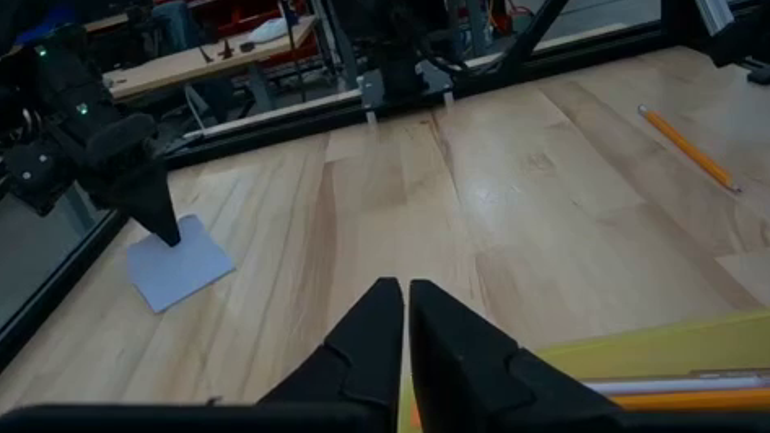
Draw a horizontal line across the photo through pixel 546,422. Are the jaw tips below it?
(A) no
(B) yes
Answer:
A
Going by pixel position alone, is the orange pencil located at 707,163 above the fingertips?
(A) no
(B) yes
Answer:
B
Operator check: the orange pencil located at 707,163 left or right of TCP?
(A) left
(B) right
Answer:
B
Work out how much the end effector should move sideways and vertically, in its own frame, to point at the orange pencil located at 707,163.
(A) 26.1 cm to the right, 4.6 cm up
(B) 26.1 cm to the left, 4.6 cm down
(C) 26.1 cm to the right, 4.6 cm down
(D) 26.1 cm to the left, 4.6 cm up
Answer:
C
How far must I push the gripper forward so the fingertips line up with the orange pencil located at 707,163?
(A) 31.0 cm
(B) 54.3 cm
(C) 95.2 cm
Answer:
A
